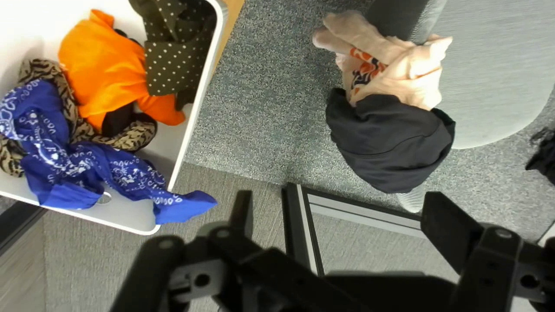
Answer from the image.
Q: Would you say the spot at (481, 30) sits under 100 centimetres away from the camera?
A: yep
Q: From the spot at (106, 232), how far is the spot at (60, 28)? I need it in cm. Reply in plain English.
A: From the spot at (106, 232) to the spot at (60, 28) it is 122.4 centimetres.
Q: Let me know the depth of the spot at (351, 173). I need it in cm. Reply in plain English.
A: The spot at (351, 173) is at a depth of 146.4 centimetres.
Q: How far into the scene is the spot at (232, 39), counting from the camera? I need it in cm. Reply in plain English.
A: The camera sees the spot at (232, 39) at a depth of 117.8 centimetres.
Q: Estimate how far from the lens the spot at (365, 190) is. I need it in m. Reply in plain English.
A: The spot at (365, 190) sits 1.510 metres from the camera.
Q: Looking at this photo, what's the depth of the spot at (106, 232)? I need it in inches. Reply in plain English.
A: The spot at (106, 232) lies at roughly 58.8 inches from the camera.
